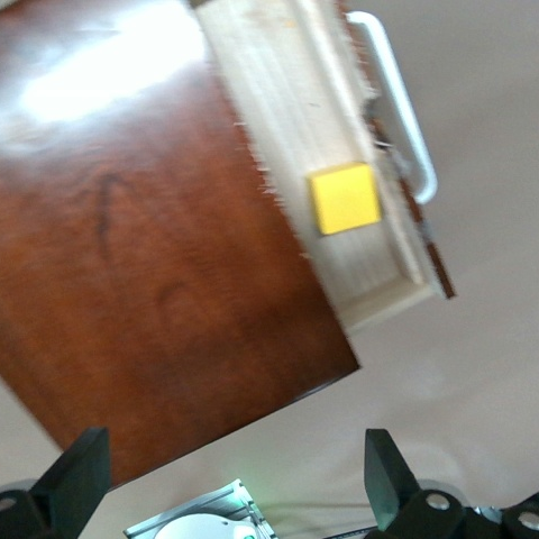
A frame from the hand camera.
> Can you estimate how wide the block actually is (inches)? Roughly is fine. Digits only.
2
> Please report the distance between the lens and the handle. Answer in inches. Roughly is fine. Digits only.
14
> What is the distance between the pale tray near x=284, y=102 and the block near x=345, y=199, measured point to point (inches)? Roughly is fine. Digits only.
4
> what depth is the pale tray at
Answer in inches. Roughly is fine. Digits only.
15
